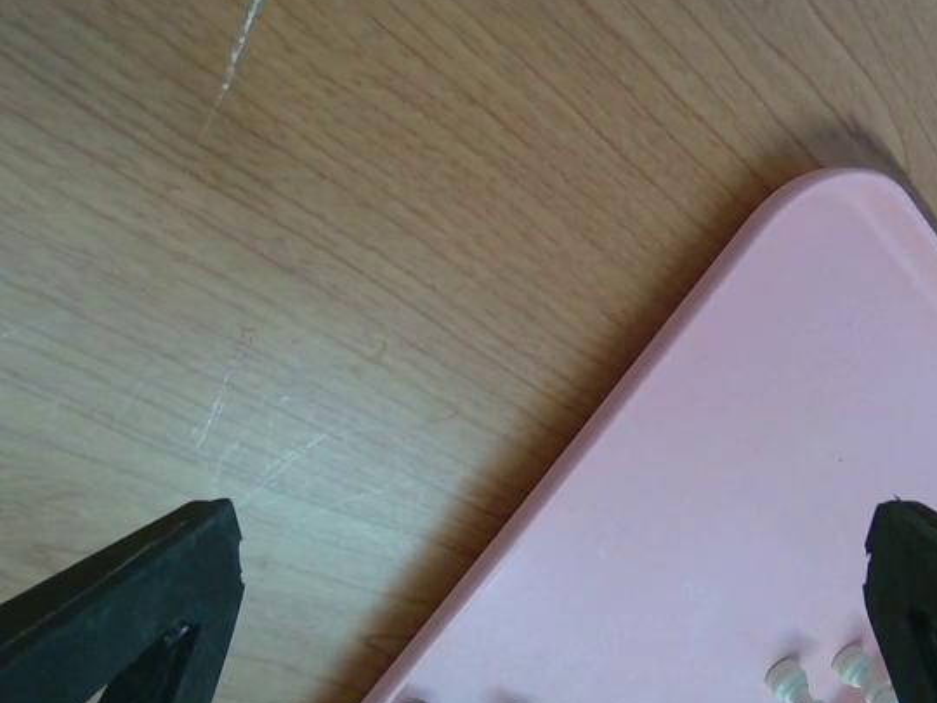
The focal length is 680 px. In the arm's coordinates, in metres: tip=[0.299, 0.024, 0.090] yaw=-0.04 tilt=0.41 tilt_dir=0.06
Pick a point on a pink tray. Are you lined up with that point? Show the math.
Pink tray: pixel (835, 374)
Spot straight below the gripper: (424, 328)
Gap right in the picture ~ 0.131 m
Gap up in the picture ~ -0.040 m
Picture right, in the arm's axes = (cos(yaw), sin(yaw)) = (cos(-0.04), sin(-0.04)) = (0.999, -0.040)
Picture up, in the arm's axes = (-sin(yaw), cos(yaw)) = (0.040, 0.999)
Move = gap right * picture right + gap up * picture up = 0.131 * (0.999, -0.040) + (-0.040) * (0.040, 0.999) = (0.129, -0.045) m
New position = tip + move = (0.299, 0.024) + (0.129, -0.045) = (0.428, -0.021) m
Length of the move = sqrt(0.129**2 + (-0.045)**2) = 0.137 m
Lined up (within 0.02 m)? 0.137 >= 0.02, so no
